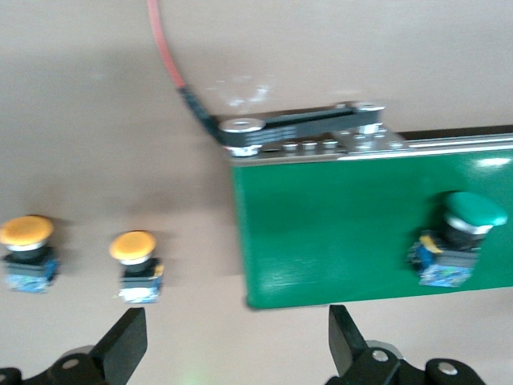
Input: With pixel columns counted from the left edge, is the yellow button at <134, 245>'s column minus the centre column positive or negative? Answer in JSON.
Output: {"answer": "negative"}
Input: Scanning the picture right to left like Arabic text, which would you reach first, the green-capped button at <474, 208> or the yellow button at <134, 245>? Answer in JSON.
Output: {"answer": "the green-capped button"}
